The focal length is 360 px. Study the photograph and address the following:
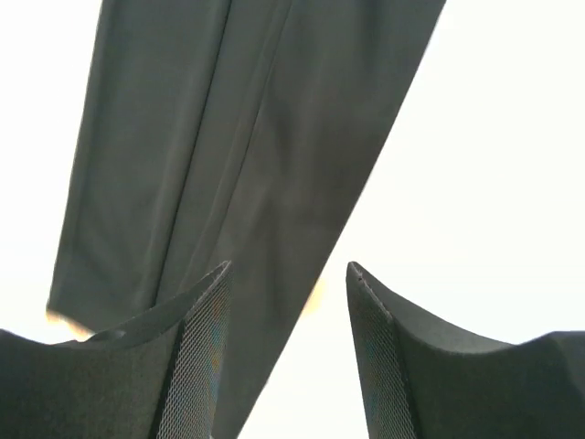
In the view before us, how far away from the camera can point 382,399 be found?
8.8cm

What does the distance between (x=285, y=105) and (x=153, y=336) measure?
0.629 feet

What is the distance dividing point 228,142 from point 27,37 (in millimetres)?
214

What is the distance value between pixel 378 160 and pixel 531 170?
8.4 cm

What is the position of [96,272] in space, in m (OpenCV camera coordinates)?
(-0.178, 0.044, 0.324)

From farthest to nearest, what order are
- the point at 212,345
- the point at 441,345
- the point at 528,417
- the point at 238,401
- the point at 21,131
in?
the point at 21,131
the point at 238,401
the point at 212,345
the point at 441,345
the point at 528,417

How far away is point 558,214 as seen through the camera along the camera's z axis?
19.8 cm

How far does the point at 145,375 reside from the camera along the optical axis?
2.36 inches

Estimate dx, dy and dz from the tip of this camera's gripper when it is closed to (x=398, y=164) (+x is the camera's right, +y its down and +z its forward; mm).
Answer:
(67, -56, 73)

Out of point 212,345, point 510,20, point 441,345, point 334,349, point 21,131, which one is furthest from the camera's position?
point 21,131

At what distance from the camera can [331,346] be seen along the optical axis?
26.0 cm

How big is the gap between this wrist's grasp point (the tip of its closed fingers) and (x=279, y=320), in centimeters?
13.1

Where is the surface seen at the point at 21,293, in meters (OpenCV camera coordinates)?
(-0.283, 0.072, 0.370)

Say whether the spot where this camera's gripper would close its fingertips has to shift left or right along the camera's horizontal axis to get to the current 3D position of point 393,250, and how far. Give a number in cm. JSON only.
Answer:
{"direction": "right", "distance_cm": 6.7}

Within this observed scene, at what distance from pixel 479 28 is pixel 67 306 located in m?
0.40

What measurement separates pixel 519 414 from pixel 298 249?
21.2 centimetres

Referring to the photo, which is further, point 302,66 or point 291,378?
point 291,378

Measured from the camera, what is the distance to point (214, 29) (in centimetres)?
24.6

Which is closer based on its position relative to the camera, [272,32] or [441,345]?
[441,345]

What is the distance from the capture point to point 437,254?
8.81 inches

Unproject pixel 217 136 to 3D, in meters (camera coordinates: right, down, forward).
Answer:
(-0.054, -0.062, 0.256)

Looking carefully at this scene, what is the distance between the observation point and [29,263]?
0.36m

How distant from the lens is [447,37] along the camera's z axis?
0.659 ft

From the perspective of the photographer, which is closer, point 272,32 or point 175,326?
point 175,326

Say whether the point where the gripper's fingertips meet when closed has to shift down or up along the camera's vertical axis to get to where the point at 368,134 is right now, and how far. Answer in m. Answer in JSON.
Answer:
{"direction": "up", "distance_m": 0.074}

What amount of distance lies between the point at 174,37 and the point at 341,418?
307 millimetres

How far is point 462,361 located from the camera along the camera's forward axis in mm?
46
